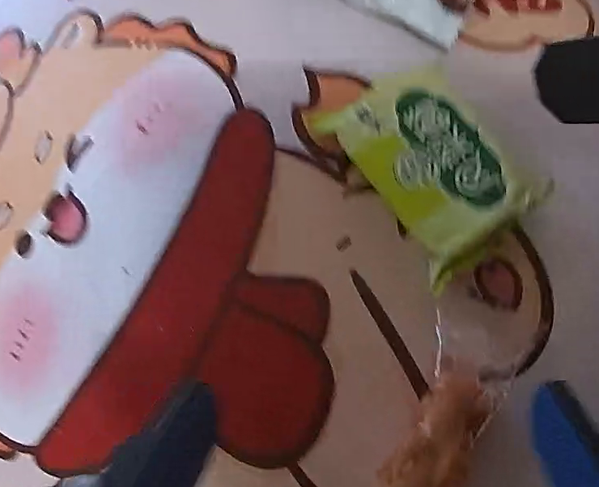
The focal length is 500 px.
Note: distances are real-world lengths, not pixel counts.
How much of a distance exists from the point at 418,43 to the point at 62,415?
0.184 metres

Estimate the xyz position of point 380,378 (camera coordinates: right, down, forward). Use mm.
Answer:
(23, 40, 141)

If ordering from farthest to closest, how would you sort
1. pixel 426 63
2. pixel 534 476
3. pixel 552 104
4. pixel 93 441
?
pixel 426 63 > pixel 93 441 > pixel 534 476 > pixel 552 104

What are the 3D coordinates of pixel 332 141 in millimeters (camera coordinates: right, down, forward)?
(11, -34, 165)

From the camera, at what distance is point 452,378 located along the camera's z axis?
0.132 metres

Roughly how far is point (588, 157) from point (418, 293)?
0.079 m

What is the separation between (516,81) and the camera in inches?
6.42

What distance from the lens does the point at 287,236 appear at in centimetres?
15.7

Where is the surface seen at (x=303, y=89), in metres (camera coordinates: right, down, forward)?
(0.001, -0.055, 0.172)

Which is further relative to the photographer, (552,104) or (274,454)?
(274,454)

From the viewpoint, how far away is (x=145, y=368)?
151 millimetres

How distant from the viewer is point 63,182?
176 millimetres

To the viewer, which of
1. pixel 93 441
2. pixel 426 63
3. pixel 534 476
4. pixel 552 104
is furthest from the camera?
pixel 426 63

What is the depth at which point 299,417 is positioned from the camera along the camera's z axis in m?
0.141

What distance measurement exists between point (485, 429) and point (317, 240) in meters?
0.078

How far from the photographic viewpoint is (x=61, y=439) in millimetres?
148

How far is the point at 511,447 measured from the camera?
0.425 feet

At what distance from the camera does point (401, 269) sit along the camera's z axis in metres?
0.149

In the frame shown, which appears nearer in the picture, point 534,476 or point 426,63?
point 534,476

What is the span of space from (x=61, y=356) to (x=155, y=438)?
0.089m

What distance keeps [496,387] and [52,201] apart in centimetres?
16.9

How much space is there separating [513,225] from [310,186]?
2.63 inches
